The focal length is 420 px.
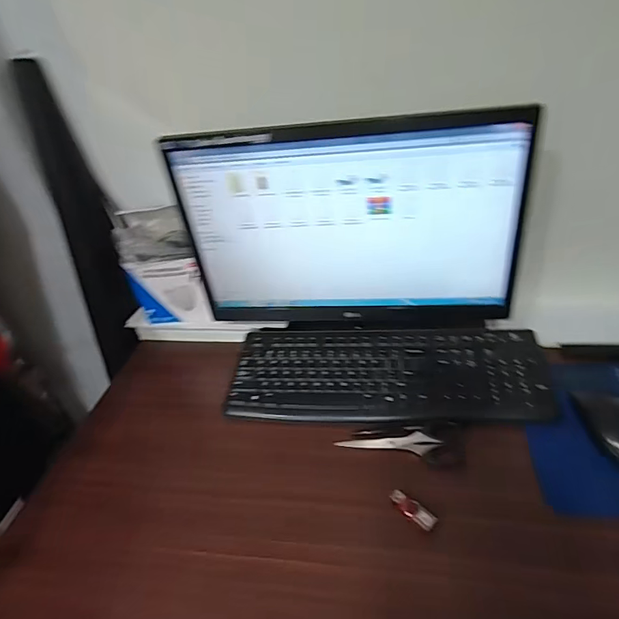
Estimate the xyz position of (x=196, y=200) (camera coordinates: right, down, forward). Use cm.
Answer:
(-14.6, -14.4, 55.1)

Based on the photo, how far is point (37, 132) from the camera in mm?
623

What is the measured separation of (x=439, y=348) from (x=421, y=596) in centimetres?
31.1

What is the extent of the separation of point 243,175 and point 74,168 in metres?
0.322

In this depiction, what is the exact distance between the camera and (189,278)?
666 millimetres

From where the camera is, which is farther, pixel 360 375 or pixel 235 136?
pixel 360 375

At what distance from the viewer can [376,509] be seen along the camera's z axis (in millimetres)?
465

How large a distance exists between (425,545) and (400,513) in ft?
0.130

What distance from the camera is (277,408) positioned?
592 mm

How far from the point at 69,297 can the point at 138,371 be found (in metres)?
0.181

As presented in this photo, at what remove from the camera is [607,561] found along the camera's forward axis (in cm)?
52.1

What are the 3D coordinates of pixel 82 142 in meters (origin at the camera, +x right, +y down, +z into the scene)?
(-0.347, -0.256, 0.653)

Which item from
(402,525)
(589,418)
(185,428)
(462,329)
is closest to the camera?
(402,525)

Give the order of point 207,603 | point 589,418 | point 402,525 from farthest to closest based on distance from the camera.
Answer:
point 589,418 > point 402,525 > point 207,603

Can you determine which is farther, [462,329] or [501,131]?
[462,329]

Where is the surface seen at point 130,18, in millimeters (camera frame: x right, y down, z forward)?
(-253, -413, 596)

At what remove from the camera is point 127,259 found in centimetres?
64.5

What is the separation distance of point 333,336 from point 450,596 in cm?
36.3

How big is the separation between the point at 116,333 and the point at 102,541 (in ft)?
1.177

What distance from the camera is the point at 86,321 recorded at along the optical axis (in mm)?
772

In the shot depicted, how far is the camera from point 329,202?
521 mm

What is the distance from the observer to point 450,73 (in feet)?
1.867

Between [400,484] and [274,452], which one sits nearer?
[400,484]
